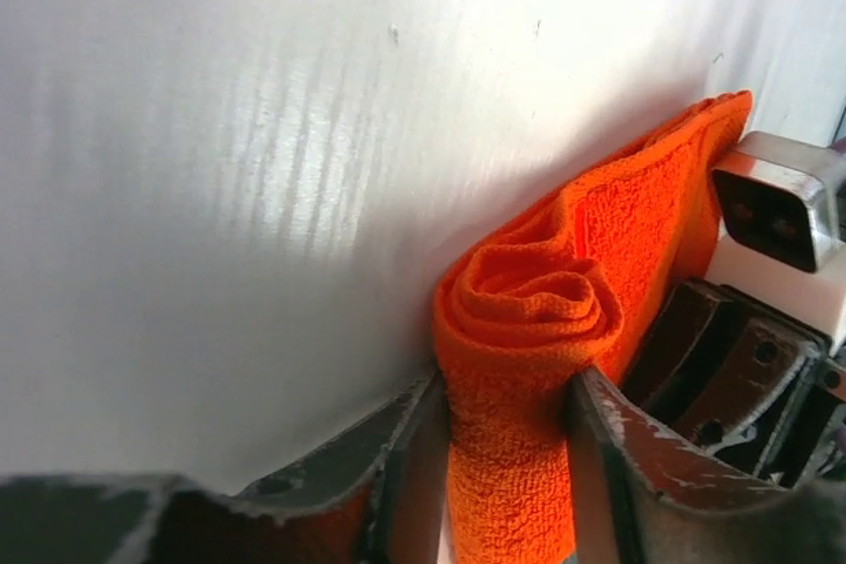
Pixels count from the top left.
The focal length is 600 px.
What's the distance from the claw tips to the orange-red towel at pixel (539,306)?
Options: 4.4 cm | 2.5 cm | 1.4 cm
2.5 cm
